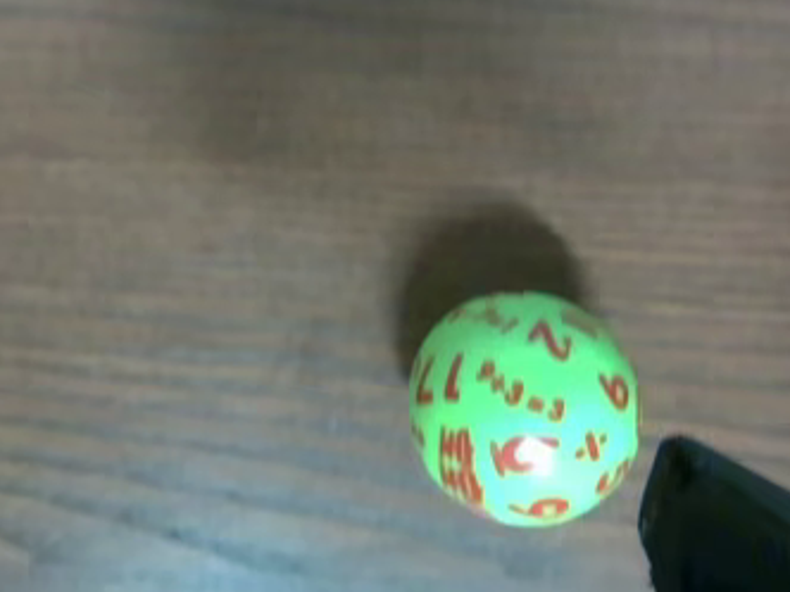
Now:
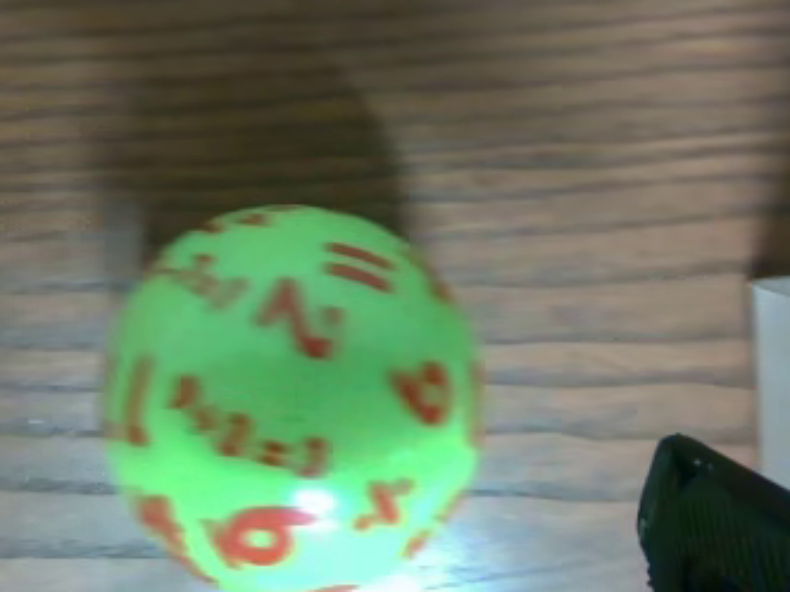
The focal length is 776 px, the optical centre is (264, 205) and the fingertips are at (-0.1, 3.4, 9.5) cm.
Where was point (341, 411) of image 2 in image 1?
[571, 389]
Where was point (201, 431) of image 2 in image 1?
[494, 391]
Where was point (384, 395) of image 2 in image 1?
[594, 386]
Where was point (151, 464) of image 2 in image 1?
[459, 412]
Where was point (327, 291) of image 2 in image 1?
[563, 328]
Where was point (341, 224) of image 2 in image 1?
[564, 302]
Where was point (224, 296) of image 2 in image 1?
[507, 326]
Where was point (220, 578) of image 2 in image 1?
[488, 488]
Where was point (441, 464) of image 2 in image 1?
[623, 433]
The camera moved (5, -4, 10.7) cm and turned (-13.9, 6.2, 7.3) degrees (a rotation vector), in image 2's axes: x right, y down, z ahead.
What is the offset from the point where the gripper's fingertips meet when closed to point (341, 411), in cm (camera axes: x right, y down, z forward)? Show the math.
Match in image 1: (571, 389)
Lens distortion: small
With the camera's turn undone = (571, 389) rotated by (13.9, -6.2, -7.3) degrees = (480, 162)
Disparity in y = 162 − 411 = -249 px
Pixels from centre = 162 − 205 = -43 px
Depth = (focal length × move down − pixels from centre × move ahead) / disparity = (776 × (-4) − (-43) × 10.7) / (-249) = (-3104 − (-460.1)) / (-249) = -2643.9 / (-249) = 10.6 cm
Right of the camera = (x − centre x) × depth / focal length = (341 − 264) × 10.6 / 776 = 1.1 cm
Down from the camera = (y − centre y) × depth / focal length = (411 − 205) × 10.6 / 776 = 2.8 cm
Offset = (right, down, depth) − fingertips = (1.1, 2.8, 10.6) − (-0.1, 3.4, 9.5) = (1.2, -0.6, 1.1) cm
If I closed now, would that point be between the fingertips? maybe
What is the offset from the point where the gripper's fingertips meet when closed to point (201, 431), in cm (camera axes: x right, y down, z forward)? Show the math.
Match in image 1: (494, 391)
Lens distortion: small
With the camera's turn undone = (494, 391) rotated by (13.9, -6.2, -7.3) degrees = (410, 174)
Disparity in y = 174 − 431 = -257 px
Pixels from centre = 174 − 205 = -31 px
Depth = (focal length × move down − pixels from centre × move ahead) / disparity = (776 × (-4) − (-31) × 10.7) / (-257) = (-3104 − (-331.7)) / (-257) = -2772.3 / (-257) = 10.8 cm
Right of the camera = (x − centre x) × depth / focal length = (201 − 264) × 10.8 / 776 = -0.9 cm
Down from the camera = (y − centre y) × depth / focal length = (431 − 205) × 10.8 / 776 = 3.1 cm
Offset = (right, down, depth) − fingertips = (-0.9, 3.1, 10.8) − (-0.1, 3.4, 9.5) = (-0.8, -0.3, 1.3) cm
If I closed now, would that point be between the fingertips? maybe
